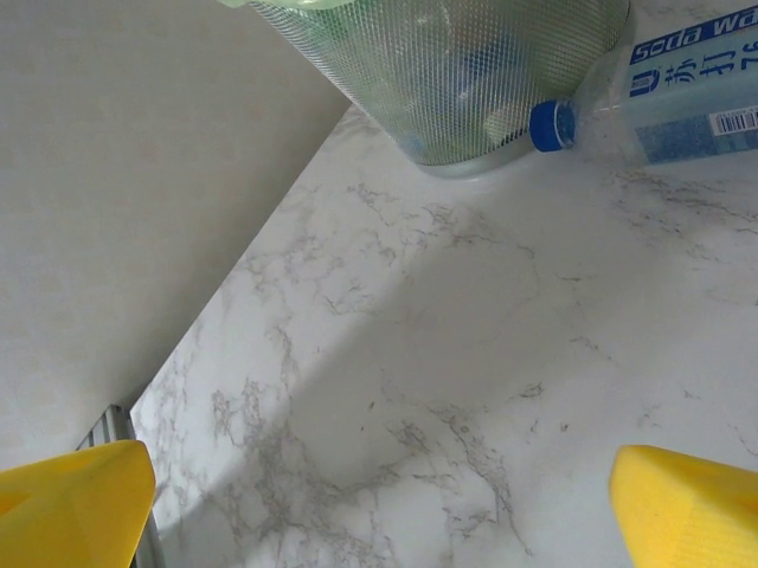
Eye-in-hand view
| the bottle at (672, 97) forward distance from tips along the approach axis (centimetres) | 17.6 |
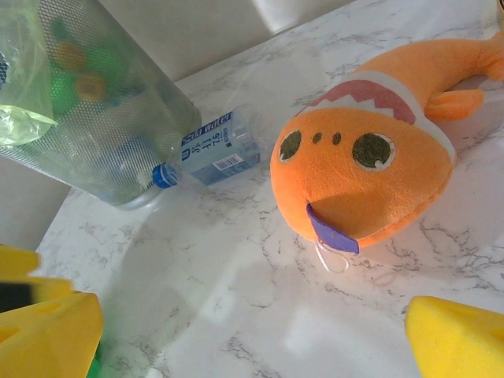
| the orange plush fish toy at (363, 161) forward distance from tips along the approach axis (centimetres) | 9.8 |
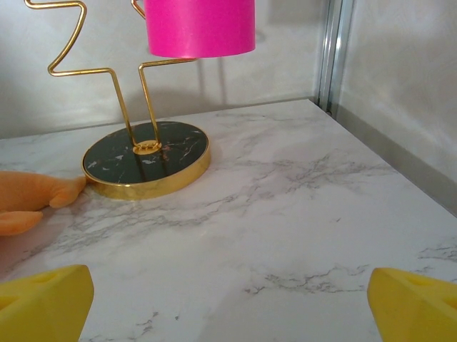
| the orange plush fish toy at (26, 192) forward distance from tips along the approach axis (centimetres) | 16.5 |
